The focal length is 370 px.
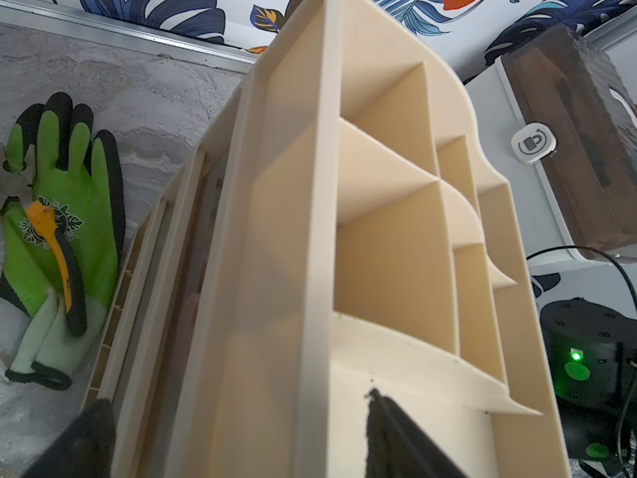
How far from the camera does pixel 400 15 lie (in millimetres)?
567

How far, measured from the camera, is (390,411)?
99 millimetres

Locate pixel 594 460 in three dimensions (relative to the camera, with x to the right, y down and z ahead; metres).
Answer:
(0.222, 0.170, 0.379)

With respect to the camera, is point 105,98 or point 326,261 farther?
point 105,98

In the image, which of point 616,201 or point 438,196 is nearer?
point 438,196

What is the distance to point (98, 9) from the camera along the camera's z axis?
386mm

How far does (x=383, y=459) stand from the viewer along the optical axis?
0.10 m

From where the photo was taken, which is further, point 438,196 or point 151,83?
point 151,83

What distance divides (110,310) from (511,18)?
0.71 m

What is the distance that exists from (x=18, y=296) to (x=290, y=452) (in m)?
0.28

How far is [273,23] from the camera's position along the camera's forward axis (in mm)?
498

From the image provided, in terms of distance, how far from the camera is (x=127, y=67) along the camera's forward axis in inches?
14.58

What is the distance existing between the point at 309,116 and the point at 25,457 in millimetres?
302

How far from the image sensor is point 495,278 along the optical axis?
0.21m

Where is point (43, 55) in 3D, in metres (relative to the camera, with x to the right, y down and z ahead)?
(-0.273, -0.171, 0.314)

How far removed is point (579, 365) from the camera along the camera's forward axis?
0.37 meters

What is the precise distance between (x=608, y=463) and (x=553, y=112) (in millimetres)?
440

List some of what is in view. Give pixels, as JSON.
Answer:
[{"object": "drawer organizer", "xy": [382, 252]}]
